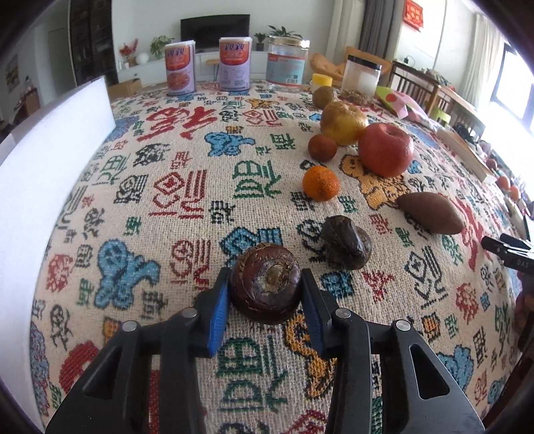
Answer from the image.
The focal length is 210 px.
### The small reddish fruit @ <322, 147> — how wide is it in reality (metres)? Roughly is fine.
0.03 m

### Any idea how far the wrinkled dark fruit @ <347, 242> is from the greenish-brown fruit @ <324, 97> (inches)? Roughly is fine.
12 in

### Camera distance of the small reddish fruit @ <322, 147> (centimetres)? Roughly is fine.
20 cm

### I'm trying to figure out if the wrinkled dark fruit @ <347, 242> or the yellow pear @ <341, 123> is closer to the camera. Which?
The wrinkled dark fruit

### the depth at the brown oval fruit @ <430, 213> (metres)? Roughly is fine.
0.15 m

